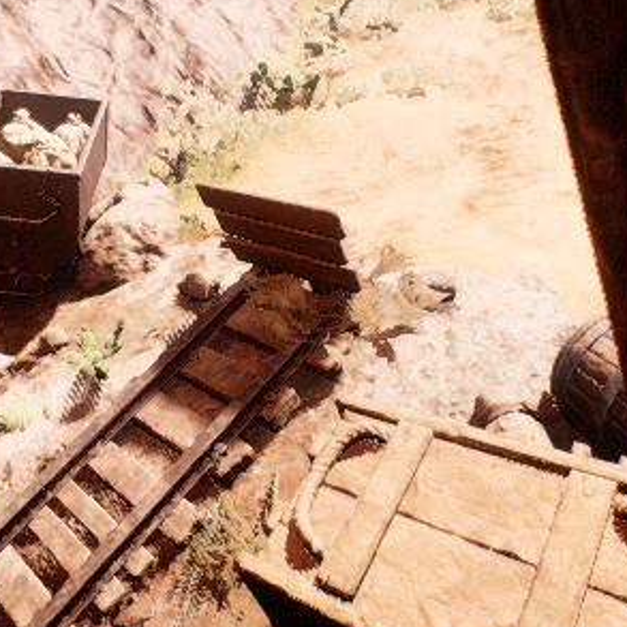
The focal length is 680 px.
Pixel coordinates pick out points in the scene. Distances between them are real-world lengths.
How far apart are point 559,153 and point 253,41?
4875 millimetres

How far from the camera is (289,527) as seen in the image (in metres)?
2.07

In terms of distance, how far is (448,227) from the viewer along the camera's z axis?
5.03m

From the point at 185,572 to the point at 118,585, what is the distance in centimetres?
33

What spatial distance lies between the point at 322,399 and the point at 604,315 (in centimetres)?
151

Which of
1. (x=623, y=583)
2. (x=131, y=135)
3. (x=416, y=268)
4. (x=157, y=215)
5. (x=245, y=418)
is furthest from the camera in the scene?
(x=131, y=135)

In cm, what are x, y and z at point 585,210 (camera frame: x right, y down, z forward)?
(27, -11, 74)

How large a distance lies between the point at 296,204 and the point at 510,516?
7.40ft

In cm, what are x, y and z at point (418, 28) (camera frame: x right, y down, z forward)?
(127, -357, 847)

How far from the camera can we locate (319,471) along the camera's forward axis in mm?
2142

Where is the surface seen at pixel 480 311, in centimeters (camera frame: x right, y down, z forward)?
(96, -4, 430)

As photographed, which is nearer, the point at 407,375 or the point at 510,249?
the point at 407,375

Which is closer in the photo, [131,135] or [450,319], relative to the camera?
[450,319]

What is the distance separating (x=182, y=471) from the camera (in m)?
3.59

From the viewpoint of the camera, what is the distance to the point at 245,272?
4.75m

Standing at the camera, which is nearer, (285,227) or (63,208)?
(285,227)

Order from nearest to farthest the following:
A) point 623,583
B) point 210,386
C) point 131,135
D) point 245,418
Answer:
point 623,583 < point 245,418 < point 210,386 < point 131,135

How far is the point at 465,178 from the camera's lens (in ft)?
18.7

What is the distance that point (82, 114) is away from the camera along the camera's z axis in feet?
19.7

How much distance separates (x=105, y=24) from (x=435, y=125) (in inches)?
161

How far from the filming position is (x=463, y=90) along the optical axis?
6.93m

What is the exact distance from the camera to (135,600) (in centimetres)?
329

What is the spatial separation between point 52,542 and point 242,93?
600cm
